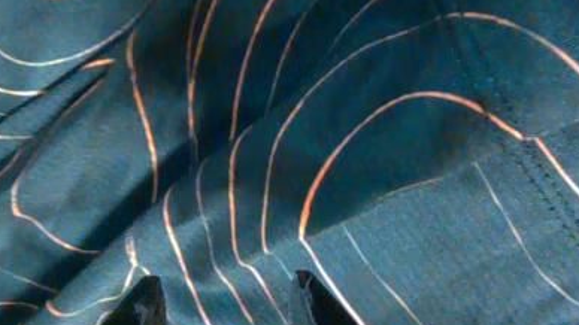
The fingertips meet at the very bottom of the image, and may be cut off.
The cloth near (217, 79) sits 2.0 in from the gripper's fingertips.
